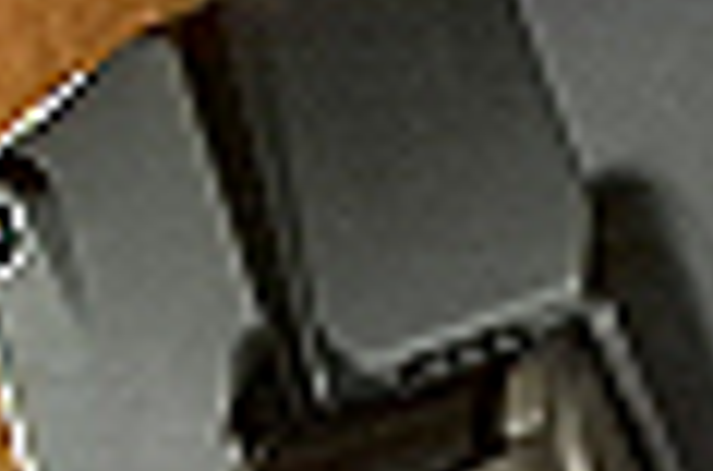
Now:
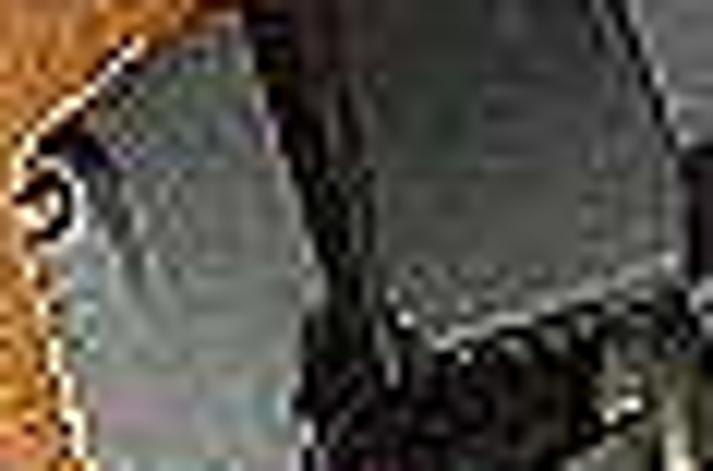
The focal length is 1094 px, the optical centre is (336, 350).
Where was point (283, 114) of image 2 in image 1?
[215, 143]
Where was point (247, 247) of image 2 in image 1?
[181, 272]
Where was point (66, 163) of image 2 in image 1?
[6, 188]
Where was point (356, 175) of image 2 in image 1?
[286, 201]
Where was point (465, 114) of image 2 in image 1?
[388, 143]
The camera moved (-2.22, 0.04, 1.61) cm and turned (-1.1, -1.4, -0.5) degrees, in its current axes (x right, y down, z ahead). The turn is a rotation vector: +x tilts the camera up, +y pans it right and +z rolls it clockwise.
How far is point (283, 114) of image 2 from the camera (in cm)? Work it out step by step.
In image 1: (215, 143)
Lens distortion: small
Corrected for the turn = (215, 143) rotated by (1.1, 1.4, 0.5) degrees = (243, 121)
Disparity in x = 243 - 283 = -40 px
Pixels from centre = 243 - 336 = -93 px
Depth = (focal length * move right - pixels from centre * move ahead) / disparity = (1094 * (-2.22) - (-93) * 1.61) / (-40) = (-2428.68 - (-149.73)) / (-40) = -2278.95 / (-40) = 57.0 cm
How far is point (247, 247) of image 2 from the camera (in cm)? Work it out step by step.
In image 1: (181, 272)
Lens distortion: small
Corrected for the turn = (181, 272) rotated by (1.1, 1.4, 0.5) degrees = (209, 250)
Disparity in x = 209 - 247 = -38 px
Pixels from centre = 209 - 336 = -127 px
Depth = (focal length * move right - pixels from centre * move ahead) / disparity = (1094 * (-2.22) - (-127) * 1.61) / (-38) = (-2428.68 - (-204.47)) / (-38) = -2224.21 / (-38) = 58.5 cm
